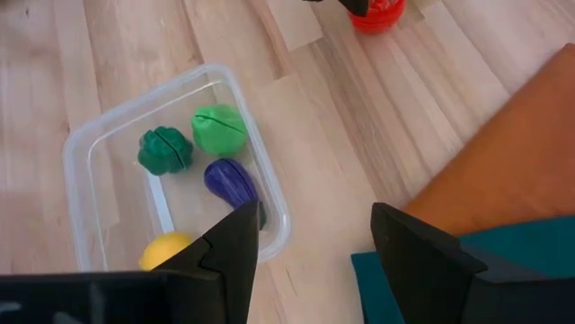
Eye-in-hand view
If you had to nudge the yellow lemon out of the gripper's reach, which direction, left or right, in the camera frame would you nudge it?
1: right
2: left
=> 2
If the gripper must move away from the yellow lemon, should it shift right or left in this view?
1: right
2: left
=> 1
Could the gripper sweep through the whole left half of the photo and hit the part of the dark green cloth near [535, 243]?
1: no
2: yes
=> 1
